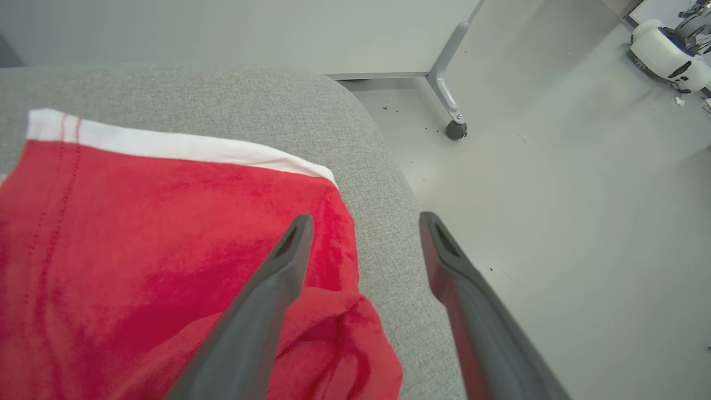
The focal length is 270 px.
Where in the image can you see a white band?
[178, 146]

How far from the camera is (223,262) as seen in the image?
158 millimetres

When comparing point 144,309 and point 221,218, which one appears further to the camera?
point 221,218

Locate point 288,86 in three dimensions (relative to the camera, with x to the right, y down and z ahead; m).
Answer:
(-0.060, -0.102, 0.249)

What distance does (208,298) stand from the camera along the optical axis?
148 millimetres

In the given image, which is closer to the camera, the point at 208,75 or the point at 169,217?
the point at 169,217

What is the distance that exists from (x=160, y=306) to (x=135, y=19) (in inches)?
19.02

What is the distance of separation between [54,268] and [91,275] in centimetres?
1.8

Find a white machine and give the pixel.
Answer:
[664,53]

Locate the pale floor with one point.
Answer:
[555, 194]

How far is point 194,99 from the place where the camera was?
0.209m

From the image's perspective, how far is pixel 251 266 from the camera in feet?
0.522

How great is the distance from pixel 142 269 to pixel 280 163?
4.08 inches

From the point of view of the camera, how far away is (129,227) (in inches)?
5.91

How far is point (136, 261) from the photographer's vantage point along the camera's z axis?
144 mm

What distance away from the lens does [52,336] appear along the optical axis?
0.119 metres

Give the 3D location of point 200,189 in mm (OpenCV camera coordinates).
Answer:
(-99, -6, 174)

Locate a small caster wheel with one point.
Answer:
[455, 130]

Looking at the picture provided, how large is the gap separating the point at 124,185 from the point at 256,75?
0.468ft

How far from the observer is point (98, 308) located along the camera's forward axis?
0.130 metres

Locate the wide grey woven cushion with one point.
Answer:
[383,184]

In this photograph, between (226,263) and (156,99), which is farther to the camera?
(156,99)
